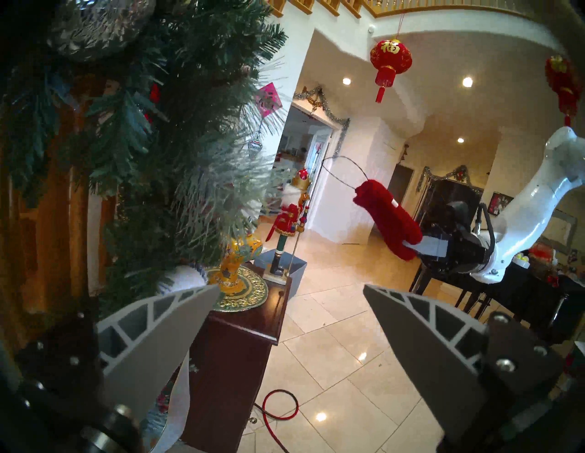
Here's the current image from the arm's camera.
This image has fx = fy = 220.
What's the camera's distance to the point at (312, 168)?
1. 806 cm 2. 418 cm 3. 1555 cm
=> 2
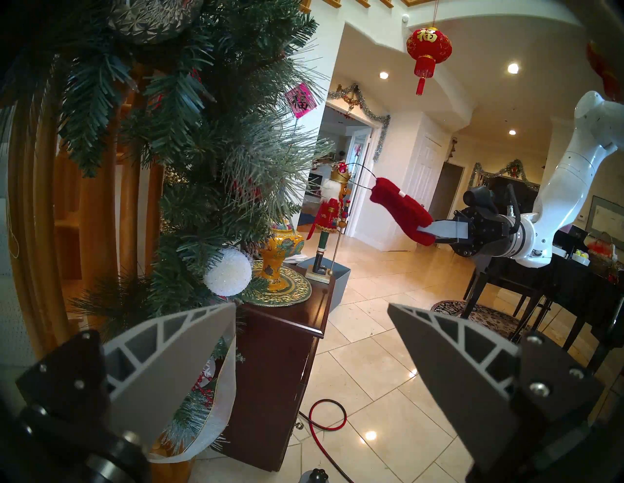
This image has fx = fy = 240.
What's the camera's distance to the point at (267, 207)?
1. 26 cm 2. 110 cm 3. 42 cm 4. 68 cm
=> 1
